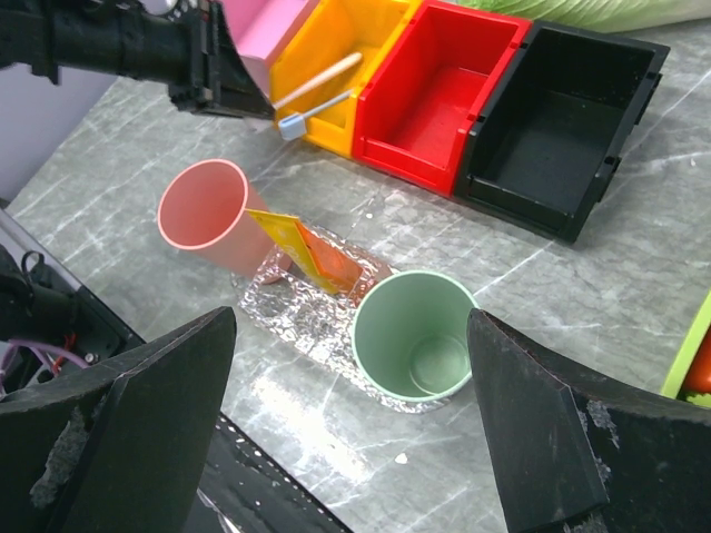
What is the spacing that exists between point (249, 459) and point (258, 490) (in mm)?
29

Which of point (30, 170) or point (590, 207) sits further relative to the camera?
point (30, 170)

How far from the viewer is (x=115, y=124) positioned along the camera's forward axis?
656 mm

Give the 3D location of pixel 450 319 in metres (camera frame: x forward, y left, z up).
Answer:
(0.353, -0.077, -0.043)

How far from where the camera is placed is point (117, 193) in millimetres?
602

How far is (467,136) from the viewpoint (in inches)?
15.34

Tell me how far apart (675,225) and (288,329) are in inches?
14.86

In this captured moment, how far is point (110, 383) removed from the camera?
0.083m

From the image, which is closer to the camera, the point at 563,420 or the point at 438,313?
the point at 563,420

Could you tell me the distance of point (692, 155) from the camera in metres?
0.402

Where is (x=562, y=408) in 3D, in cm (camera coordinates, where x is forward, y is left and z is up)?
(7.5, -3.6, -2.5)

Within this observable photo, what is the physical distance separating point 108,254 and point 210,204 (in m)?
0.231

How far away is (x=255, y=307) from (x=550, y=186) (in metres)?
0.327

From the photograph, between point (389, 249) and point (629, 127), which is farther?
point (389, 249)

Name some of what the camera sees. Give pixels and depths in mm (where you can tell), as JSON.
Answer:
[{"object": "yellow toothpaste", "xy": [280, 236], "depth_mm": 342}, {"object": "clear tray", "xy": [292, 323]}, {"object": "orange toothpaste", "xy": [331, 263], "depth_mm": 323}]

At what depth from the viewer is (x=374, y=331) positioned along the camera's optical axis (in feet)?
1.056

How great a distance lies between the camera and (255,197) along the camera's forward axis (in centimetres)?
38.3

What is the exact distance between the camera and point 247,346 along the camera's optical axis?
0.463 metres
